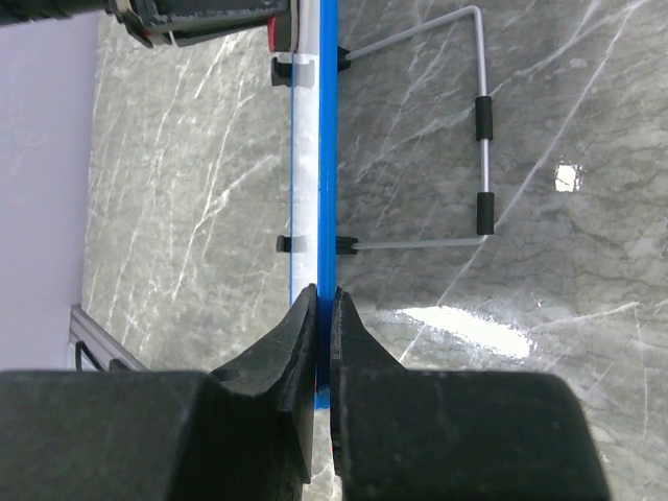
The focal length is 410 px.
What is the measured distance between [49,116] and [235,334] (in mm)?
504

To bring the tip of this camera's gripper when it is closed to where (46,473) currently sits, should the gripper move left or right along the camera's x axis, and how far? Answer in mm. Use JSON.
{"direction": "left", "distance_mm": 16}

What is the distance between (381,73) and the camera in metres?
0.31

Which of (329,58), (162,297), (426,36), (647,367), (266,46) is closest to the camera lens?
(329,58)

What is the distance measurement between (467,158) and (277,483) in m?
0.24

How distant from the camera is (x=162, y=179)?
0.52 m

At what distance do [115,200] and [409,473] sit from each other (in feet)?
2.25

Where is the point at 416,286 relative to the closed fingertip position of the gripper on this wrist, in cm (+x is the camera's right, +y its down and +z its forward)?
(5.8, 0.8, 14.3)

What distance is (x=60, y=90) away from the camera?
2.101ft

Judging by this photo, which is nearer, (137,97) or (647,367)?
(647,367)

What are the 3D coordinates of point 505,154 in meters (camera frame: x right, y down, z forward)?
(0.100, -0.057, 0.251)

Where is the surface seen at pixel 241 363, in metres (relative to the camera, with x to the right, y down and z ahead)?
(-0.020, 0.023, 0.082)

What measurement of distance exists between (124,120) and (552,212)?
1.909 ft

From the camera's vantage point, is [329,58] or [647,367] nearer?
[329,58]

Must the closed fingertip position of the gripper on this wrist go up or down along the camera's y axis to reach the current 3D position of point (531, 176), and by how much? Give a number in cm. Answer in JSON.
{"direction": "up", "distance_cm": 6.1}

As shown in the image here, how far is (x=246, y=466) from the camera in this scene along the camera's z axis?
5.0cm

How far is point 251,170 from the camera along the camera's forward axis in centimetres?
40.7

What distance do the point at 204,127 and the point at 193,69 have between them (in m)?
0.07

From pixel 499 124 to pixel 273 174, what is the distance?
0.686 feet

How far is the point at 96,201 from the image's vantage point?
0.66 meters

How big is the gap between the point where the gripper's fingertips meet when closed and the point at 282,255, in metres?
0.24

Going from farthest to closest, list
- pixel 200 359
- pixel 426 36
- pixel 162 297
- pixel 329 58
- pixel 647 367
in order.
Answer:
pixel 162 297
pixel 200 359
pixel 426 36
pixel 647 367
pixel 329 58

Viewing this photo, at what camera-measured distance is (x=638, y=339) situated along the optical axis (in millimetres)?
210

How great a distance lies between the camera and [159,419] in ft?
0.10

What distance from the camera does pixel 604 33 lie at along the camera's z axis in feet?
0.71

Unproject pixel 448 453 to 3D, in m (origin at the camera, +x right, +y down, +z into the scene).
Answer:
(0.008, 0.015, 0.030)

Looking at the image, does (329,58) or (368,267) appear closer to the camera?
(329,58)
